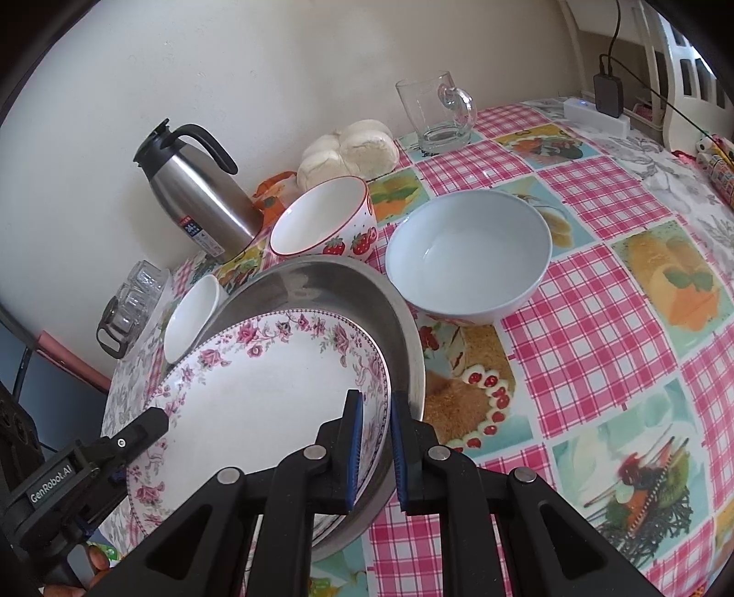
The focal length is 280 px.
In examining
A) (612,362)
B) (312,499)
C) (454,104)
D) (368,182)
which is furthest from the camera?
(368,182)

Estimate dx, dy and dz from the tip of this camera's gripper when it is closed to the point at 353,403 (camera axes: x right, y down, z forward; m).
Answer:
(-0.008, -0.005, -0.023)

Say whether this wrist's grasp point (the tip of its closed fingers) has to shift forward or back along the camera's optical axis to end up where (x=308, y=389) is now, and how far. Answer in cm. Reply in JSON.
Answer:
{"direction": "forward", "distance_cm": 4.1}

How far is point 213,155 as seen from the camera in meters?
0.308

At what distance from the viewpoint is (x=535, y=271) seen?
0.149m

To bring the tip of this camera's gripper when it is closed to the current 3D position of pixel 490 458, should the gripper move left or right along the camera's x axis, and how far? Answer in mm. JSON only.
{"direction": "right", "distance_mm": 71}

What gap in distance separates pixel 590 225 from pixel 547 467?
0.209 m

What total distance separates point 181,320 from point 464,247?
346 mm

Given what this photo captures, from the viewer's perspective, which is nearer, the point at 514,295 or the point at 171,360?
the point at 514,295

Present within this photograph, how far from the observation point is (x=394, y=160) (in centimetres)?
34.5

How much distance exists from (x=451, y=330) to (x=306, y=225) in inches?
8.09

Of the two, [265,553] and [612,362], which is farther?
[612,362]

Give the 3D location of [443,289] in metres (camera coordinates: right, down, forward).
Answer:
(0.051, -0.024, 0.195)

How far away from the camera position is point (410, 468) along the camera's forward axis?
71mm

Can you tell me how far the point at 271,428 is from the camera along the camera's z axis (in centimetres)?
16.2

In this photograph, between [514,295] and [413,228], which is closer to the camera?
[514,295]

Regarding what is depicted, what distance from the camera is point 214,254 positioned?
1.422 feet

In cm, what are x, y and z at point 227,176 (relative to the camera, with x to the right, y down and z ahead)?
(-24.5, -24.9, 38.4)

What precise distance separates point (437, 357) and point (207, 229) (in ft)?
1.347

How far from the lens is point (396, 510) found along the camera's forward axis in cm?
15.4

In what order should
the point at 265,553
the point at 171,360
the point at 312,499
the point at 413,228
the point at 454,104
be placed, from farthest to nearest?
the point at 454,104 → the point at 171,360 → the point at 413,228 → the point at 312,499 → the point at 265,553

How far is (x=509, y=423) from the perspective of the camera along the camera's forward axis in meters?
0.153

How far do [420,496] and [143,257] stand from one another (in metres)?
0.856

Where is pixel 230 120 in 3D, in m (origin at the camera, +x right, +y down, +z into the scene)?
(-0.269, -0.385, 0.379)

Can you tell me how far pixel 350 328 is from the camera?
0.549 feet

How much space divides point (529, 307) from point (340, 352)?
0.459 feet

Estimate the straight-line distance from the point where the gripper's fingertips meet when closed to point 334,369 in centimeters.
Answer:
4.8
